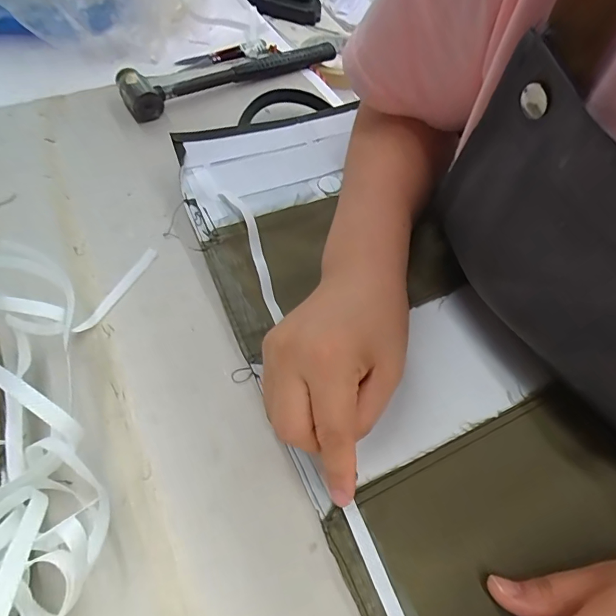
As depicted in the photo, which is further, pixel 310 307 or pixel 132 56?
pixel 132 56

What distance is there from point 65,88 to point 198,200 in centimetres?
31.5

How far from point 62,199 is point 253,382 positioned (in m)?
0.237

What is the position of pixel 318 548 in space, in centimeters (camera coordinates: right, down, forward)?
(0.6, 12.9, 23.0)

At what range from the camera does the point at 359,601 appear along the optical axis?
21.4 centimetres

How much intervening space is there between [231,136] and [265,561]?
326mm

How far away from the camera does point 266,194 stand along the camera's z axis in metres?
0.362

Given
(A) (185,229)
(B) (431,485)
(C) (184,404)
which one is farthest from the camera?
(A) (185,229)

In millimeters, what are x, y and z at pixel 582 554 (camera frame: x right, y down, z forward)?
(142, 128, 221)

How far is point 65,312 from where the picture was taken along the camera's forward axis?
25.3 centimetres

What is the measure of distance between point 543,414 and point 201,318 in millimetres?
234

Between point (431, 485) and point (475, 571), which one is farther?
point (431, 485)

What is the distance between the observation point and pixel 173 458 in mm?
252

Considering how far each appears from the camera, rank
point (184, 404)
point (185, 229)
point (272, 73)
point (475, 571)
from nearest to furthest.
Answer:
1. point (475, 571)
2. point (184, 404)
3. point (185, 229)
4. point (272, 73)

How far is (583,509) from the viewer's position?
0.744ft

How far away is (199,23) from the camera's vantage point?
0.510 metres

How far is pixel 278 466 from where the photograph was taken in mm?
251

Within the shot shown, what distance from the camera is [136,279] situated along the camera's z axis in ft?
1.040

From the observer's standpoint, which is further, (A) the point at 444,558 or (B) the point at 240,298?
(B) the point at 240,298

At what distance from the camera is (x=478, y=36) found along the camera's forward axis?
0.219m

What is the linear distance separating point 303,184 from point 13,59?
1.243ft

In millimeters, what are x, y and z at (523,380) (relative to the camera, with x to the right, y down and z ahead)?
(144, 49, 285)

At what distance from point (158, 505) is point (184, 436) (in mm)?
40
